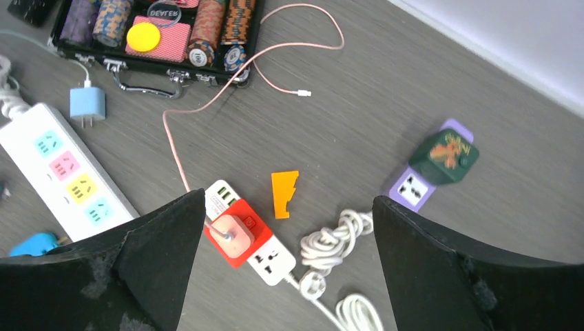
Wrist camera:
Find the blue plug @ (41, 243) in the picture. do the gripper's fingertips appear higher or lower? higher
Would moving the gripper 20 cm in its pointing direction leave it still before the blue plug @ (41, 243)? no
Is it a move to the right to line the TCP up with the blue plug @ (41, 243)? no
